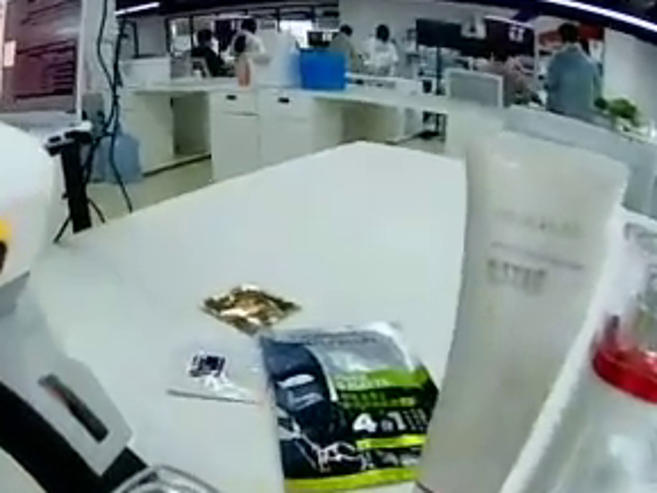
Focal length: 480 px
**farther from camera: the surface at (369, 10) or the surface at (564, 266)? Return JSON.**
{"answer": "surface at (369, 10)"}

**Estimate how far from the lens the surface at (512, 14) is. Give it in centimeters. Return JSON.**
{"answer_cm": 492.8}

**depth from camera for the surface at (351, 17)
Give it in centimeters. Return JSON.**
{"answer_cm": 551.2}

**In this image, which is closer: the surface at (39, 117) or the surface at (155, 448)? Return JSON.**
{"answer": "surface at (155, 448)"}

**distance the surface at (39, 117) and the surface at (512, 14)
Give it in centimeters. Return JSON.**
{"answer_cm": 577.0}

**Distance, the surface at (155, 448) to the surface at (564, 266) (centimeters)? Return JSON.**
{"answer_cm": 22.9}

